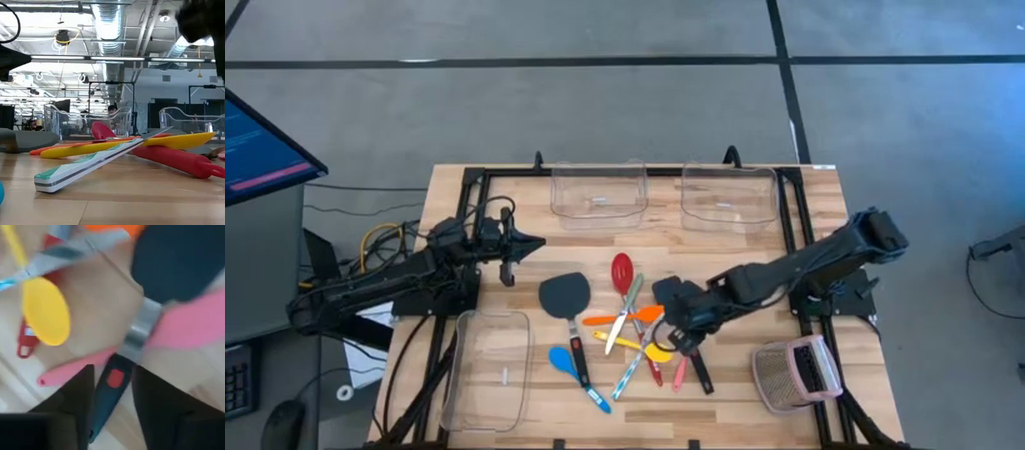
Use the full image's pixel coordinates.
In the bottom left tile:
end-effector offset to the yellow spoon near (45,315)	Left by 0.054 m, then up by 0.011 m, then forward by 0.078 m
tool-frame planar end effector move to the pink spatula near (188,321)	Right by 0.070 m, then up by 0.008 m
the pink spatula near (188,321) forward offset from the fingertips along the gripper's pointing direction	0.072 m
